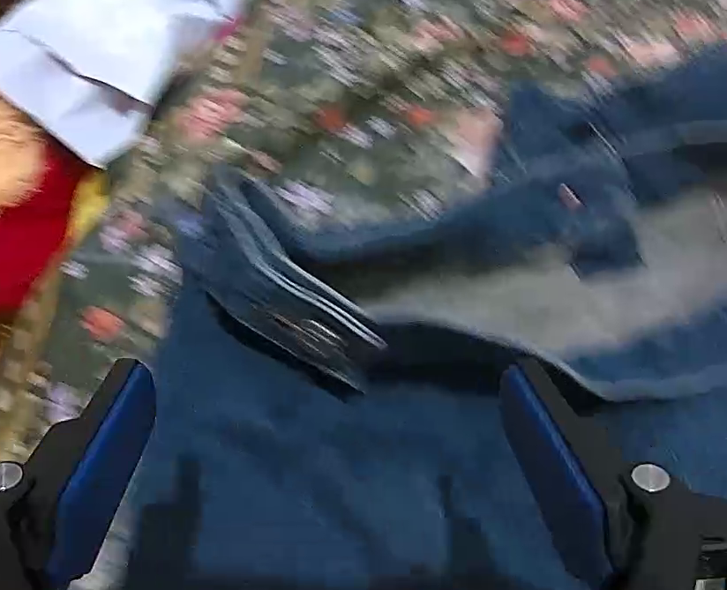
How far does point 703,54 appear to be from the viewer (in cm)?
26.2

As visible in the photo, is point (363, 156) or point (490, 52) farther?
point (490, 52)

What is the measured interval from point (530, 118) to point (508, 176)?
5.0cm

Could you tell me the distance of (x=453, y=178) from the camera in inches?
12.98

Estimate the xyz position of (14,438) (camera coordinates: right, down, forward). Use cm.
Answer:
(-17.3, 7.9, 22.6)

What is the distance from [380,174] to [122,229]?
0.527ft

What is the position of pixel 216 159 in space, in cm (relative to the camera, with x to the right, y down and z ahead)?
(-8.7, -8.0, 30.5)

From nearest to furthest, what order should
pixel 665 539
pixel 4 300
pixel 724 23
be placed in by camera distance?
pixel 665 539, pixel 4 300, pixel 724 23

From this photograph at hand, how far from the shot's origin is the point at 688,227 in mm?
263

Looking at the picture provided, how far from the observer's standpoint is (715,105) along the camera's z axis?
26.5cm

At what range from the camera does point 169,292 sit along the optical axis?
0.271 m

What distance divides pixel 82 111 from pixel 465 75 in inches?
11.82

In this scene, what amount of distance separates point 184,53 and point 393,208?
24.4cm

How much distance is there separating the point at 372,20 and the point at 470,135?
150 millimetres

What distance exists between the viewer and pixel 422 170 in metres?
0.334

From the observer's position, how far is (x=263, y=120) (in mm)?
323

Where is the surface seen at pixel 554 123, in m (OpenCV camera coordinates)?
(0.113, -0.097, 0.290)

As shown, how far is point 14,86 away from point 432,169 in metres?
0.326

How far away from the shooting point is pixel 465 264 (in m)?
0.261

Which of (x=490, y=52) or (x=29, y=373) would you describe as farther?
(x=490, y=52)

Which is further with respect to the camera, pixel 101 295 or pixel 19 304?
pixel 19 304

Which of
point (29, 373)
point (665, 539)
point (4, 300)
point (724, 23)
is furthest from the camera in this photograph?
point (724, 23)

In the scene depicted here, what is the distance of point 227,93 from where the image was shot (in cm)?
34.7
